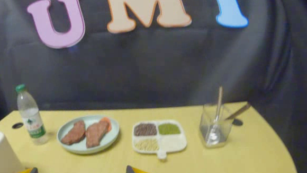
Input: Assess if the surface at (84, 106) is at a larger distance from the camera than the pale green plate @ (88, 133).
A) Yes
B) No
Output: A) Yes
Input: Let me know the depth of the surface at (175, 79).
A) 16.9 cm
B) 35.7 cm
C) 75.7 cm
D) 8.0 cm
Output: C) 75.7 cm
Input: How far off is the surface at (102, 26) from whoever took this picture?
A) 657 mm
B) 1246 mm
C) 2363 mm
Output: A) 657 mm
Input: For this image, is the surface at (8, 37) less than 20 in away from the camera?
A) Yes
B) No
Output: B) No
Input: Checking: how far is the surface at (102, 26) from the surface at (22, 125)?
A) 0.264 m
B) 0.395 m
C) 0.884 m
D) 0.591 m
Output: D) 0.591 m
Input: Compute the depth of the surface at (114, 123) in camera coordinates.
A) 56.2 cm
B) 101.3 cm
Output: A) 56.2 cm
